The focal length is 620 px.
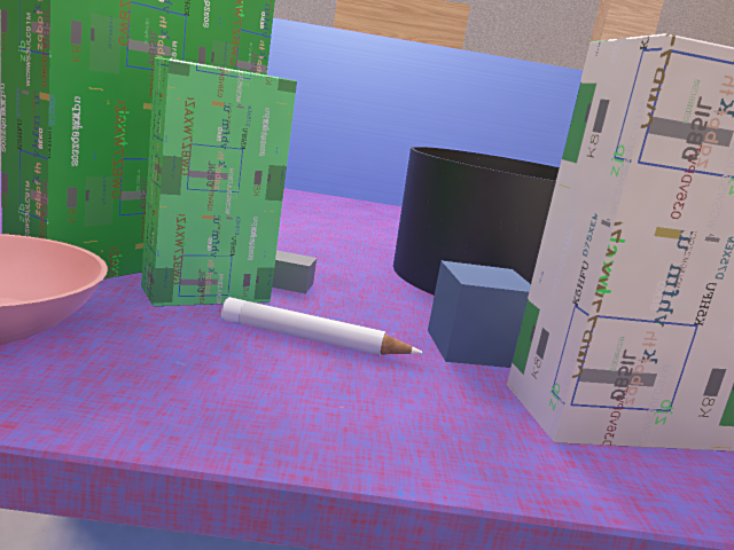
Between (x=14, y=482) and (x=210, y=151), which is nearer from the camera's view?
(x=14, y=482)

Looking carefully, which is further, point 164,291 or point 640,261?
point 164,291

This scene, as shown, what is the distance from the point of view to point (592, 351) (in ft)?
1.001

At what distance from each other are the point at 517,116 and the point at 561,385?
68.6 cm

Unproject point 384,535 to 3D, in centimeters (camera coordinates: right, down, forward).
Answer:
(0.7, 10.8, 25.6)

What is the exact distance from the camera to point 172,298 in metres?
0.414

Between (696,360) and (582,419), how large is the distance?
67 millimetres

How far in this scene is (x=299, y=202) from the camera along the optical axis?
2.820ft

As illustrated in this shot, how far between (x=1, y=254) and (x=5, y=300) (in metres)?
0.034

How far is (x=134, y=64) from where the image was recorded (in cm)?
41.7

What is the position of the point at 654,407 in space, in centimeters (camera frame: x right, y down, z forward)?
(15.0, 6.9, 32.2)

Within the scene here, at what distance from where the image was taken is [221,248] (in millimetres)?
420

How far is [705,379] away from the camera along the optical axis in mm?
322

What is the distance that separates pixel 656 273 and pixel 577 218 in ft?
0.153

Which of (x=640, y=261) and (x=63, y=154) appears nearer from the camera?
(x=640, y=261)

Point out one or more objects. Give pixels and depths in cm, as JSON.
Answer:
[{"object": "marker", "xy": [313, 328], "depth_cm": 38.9}, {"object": "box", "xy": [215, 183], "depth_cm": 40.4}, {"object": "cube", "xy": [477, 313], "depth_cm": 39.1}]

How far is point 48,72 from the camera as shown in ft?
1.215

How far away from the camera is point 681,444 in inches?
13.10
